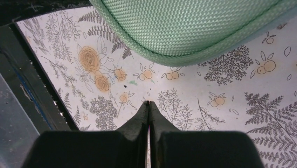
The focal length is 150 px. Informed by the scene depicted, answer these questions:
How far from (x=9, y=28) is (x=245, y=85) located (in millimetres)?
394

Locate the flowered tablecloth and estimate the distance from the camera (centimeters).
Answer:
(196, 101), 19.1 centimeters

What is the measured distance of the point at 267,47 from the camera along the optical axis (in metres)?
0.144

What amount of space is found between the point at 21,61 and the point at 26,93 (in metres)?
0.073

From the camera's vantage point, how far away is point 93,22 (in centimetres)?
20.7

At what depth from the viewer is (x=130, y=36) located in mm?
87

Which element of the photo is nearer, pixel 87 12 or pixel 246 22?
pixel 246 22

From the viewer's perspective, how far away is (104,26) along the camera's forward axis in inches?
7.97

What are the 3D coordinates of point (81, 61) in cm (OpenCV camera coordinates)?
(-10.8, -3.8, 24.0)

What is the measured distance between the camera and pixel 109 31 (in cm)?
20.2

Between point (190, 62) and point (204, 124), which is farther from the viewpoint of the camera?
point (204, 124)

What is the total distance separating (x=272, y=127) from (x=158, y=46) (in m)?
0.172

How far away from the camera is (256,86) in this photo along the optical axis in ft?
0.523

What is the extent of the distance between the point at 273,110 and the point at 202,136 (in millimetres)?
176

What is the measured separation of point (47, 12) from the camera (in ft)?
0.290

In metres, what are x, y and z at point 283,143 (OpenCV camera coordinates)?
(0.150, 0.065, 0.168)

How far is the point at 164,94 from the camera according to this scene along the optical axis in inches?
8.04

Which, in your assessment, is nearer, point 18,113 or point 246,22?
point 246,22
